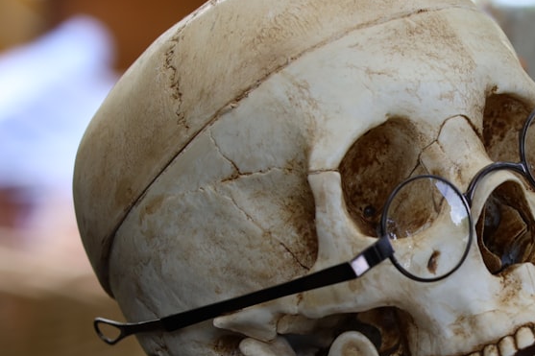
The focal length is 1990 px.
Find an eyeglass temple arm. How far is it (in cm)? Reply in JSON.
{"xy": [249, 299], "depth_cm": 60.5}
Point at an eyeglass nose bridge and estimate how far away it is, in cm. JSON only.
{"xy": [499, 167], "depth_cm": 60.9}
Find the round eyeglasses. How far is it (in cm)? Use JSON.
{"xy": [439, 209], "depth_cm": 60.6}
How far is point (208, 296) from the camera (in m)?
0.613
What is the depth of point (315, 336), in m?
0.628
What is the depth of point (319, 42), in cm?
60.1
